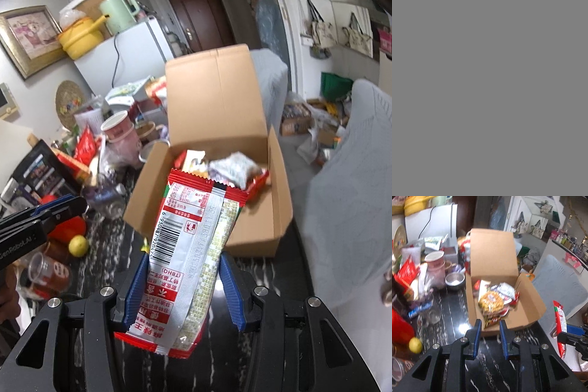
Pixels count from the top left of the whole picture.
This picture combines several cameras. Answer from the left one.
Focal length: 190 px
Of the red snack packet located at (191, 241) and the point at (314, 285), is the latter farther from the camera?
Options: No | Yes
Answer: Yes
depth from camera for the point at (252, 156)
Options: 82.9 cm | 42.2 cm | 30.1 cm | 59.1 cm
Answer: 42.2 cm
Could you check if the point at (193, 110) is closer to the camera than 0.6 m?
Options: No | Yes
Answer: Yes
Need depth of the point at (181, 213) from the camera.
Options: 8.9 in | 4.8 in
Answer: 4.8 in
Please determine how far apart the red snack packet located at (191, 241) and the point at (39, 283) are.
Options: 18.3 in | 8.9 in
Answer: 18.3 in
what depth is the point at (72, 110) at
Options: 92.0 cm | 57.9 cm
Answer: 57.9 cm
